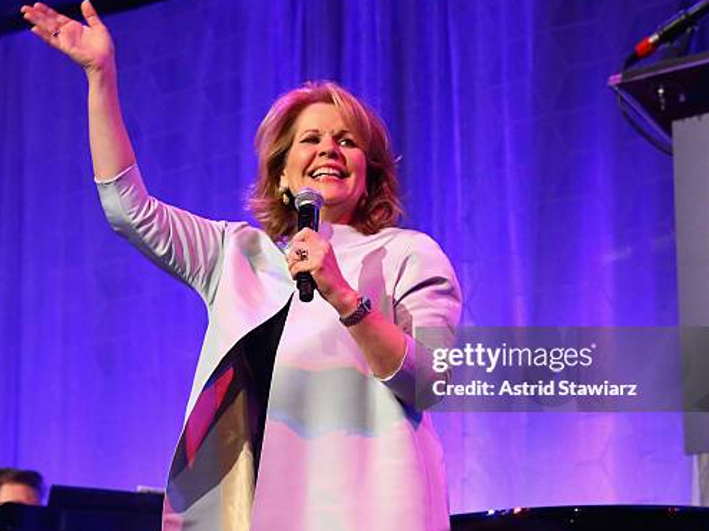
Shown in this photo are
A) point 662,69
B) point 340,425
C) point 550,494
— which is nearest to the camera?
point 340,425

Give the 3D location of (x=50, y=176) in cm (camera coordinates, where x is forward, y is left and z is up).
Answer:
(1191, 128, 37)

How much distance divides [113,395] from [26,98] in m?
1.53

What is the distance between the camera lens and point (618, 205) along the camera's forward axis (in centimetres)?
933

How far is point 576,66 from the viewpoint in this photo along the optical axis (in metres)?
9.60

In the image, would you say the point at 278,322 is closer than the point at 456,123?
Yes

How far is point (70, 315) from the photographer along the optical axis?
11649 mm

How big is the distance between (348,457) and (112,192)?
2.14 feet

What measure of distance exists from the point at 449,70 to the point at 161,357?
1918 millimetres

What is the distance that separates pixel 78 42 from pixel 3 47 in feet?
25.3

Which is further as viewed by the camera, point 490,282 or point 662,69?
point 490,282

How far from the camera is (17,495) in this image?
976 cm

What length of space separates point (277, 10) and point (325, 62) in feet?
1.87

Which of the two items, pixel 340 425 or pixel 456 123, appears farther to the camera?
pixel 456 123

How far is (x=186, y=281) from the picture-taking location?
4.84m

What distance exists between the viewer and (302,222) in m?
4.56

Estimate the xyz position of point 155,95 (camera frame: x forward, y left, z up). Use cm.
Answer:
(1161, 82, 70)

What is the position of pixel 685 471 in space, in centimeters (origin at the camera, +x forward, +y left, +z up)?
(887, -104, -65)

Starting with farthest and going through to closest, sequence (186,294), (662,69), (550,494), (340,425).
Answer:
(186,294) > (550,494) > (662,69) > (340,425)

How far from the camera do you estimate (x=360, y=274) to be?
4.66m

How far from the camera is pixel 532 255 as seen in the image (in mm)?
9473

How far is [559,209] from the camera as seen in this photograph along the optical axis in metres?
9.50

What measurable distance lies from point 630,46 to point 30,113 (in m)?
3.55
